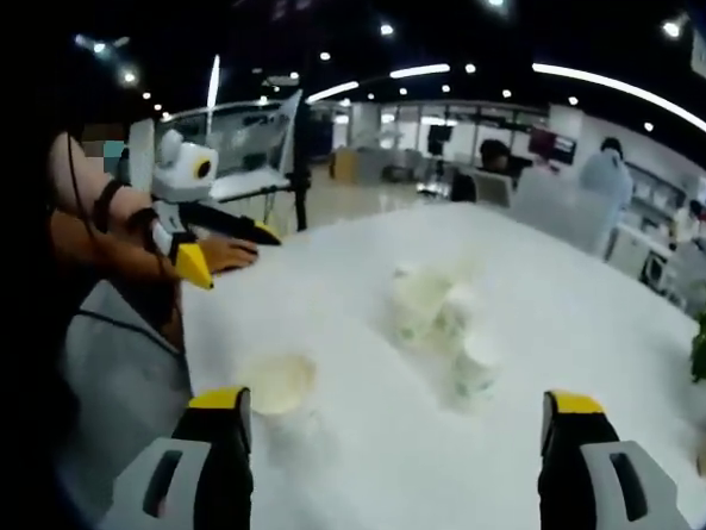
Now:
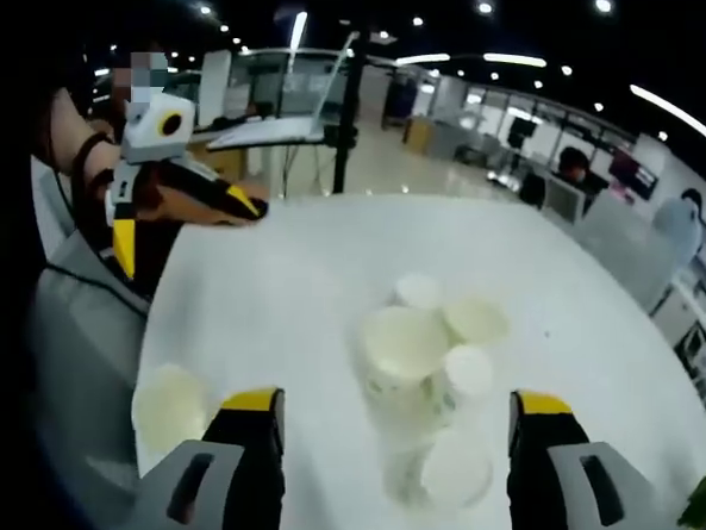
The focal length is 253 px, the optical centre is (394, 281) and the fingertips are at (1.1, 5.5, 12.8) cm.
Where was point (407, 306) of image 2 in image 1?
[409, 276]
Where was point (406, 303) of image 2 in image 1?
[407, 274]
